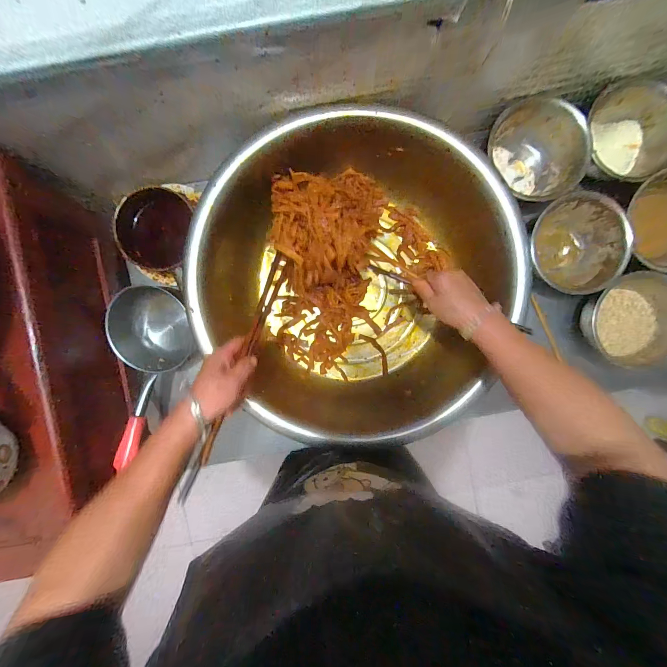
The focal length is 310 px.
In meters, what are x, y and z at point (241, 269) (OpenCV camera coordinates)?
(-0.177, -0.122, 0.596)

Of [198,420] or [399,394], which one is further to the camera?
[399,394]

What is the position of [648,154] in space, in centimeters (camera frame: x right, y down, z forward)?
(64.2, -36.5, 63.6)

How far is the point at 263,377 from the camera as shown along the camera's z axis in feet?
2.141

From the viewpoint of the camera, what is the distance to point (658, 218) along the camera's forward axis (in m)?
0.647

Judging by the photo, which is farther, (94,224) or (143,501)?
(94,224)

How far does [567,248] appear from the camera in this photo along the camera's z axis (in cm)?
64.4

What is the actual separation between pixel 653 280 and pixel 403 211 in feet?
1.756

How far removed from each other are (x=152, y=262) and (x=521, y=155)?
2.594 ft

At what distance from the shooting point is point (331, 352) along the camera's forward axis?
0.666 meters

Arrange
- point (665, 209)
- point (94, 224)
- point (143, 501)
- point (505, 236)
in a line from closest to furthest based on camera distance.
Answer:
1. point (143, 501)
2. point (505, 236)
3. point (94, 224)
4. point (665, 209)

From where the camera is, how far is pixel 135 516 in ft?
1.029

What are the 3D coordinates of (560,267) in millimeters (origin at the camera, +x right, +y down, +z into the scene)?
(481, -139, 660)

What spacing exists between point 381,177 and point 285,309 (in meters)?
0.333

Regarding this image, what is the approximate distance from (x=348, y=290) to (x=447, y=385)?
284mm

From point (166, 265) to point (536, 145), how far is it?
2.633 ft

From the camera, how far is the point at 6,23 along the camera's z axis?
1.064 ft

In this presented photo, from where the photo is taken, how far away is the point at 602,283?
2.089ft

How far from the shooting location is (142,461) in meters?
0.331

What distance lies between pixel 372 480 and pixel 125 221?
2.071ft

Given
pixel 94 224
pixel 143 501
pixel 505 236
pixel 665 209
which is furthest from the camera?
pixel 665 209

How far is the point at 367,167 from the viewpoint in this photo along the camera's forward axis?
619 mm

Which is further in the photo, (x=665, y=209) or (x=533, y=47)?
(x=665, y=209)
